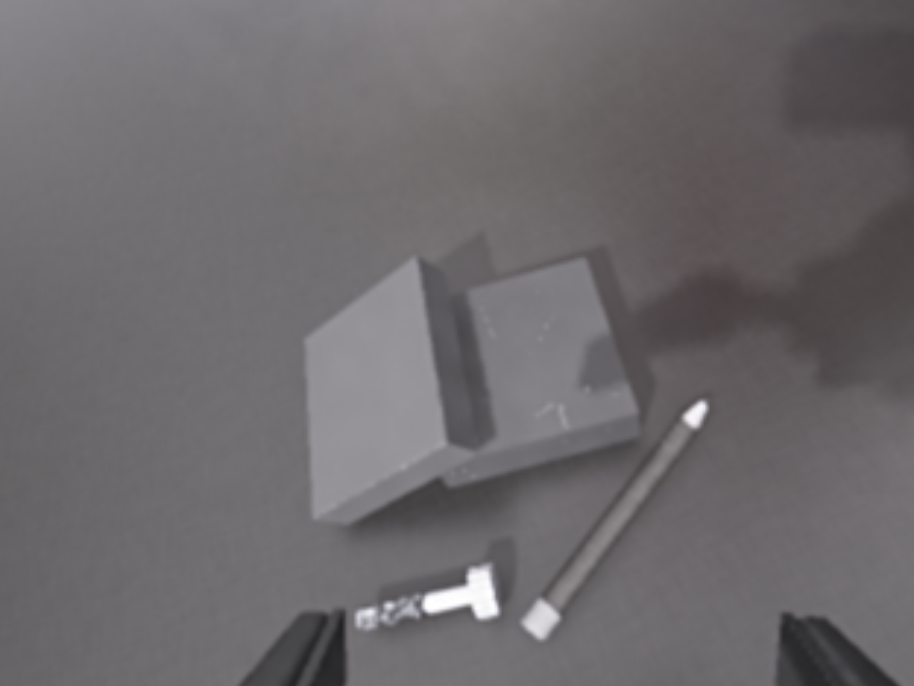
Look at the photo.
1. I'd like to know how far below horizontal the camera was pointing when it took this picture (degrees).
55°
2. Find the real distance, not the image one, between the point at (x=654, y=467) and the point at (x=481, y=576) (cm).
7.9 cm
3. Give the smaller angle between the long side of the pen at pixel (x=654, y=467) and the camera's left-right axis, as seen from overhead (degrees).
47°
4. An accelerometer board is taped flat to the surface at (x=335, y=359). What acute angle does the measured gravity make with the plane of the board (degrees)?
63°
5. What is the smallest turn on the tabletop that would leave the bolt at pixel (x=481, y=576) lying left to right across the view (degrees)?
8°
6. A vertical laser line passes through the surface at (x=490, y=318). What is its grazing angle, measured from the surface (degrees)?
90°
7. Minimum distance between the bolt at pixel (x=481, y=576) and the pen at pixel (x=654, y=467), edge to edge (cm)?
0.9 cm
